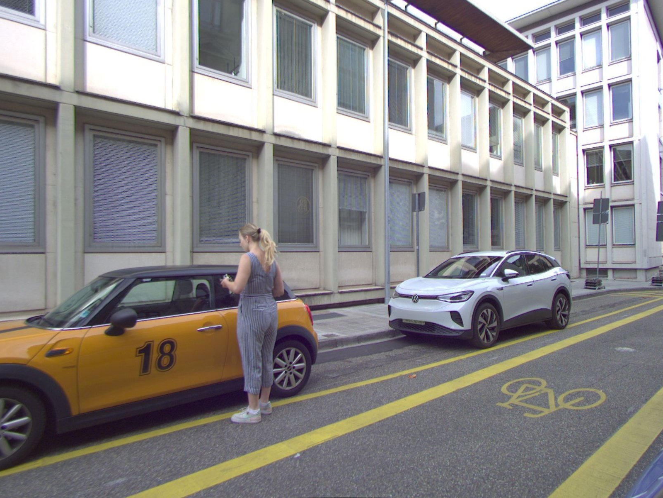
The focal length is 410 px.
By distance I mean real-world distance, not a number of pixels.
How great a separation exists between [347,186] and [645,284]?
49.8 ft

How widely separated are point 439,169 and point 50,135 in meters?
10.7

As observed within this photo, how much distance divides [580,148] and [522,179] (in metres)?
7.77

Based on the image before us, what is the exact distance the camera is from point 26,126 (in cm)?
709

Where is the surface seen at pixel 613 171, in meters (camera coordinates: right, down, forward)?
(15.26, -4.02, 21.67)

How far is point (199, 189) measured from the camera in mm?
9381

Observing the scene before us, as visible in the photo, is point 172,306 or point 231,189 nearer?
point 172,306

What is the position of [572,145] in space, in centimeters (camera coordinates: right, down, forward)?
(1301, -540, 2173)

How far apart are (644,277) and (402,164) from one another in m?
16.7

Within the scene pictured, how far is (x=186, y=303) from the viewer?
4925 millimetres

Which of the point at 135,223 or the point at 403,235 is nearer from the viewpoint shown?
the point at 135,223

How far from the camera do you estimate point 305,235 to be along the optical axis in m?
11.2

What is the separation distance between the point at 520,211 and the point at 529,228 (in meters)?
1.57

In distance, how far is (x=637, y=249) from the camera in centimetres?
2099

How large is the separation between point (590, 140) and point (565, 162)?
342 cm

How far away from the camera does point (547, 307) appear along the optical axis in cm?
792

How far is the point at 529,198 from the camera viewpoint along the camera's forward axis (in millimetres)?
18245

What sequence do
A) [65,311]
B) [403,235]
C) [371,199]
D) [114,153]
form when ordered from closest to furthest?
[65,311] < [114,153] < [371,199] < [403,235]

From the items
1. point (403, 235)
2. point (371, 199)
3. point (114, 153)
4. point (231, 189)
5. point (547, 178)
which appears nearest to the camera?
point (114, 153)

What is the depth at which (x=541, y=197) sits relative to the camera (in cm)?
1919

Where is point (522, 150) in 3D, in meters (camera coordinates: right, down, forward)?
(8.84, -4.37, 18.69)

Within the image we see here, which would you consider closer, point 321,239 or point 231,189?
point 231,189

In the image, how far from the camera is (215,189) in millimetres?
9607
